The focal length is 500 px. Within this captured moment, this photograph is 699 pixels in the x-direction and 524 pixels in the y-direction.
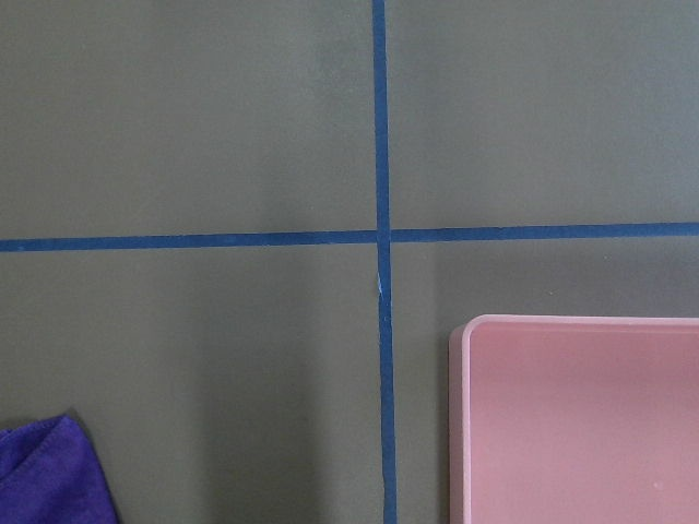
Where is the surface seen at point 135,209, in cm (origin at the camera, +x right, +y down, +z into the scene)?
(-17.3, -4.1, 40.7)

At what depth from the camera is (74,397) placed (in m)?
0.397

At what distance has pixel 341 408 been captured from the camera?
38.8 centimetres

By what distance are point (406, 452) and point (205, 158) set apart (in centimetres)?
28.0

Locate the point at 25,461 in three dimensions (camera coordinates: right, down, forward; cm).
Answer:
(-24.5, 15.1, 37.8)

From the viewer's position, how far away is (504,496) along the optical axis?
375 mm

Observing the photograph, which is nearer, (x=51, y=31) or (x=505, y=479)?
(x=505, y=479)

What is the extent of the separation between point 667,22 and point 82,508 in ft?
1.963

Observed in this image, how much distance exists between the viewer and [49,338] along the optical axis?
1.315ft

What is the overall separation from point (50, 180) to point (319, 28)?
0.253m

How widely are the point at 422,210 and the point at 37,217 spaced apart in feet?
1.020

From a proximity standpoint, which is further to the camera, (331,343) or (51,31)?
(51,31)

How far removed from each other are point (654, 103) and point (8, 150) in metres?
0.527

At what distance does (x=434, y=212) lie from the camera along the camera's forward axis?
0.400 meters

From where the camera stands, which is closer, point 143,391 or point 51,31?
point 143,391

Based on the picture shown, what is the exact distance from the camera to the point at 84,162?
16.22 inches

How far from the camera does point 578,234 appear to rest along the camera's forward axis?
1.294ft

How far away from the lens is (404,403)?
38.7 cm

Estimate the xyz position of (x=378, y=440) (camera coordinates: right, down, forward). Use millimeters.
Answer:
(21, 138, 385)

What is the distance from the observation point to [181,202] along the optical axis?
0.407 meters

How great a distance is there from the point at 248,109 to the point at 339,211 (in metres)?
0.112
